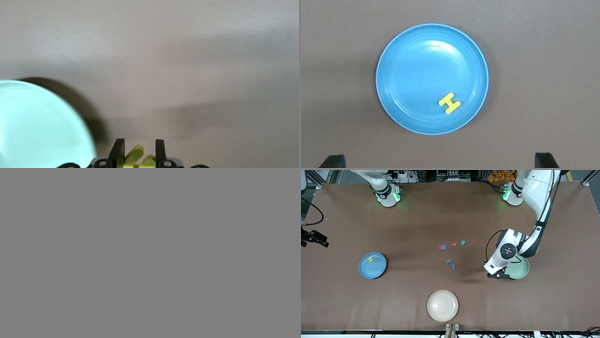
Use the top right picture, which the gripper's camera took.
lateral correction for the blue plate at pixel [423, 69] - left
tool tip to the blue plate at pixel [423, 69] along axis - 413 millimeters
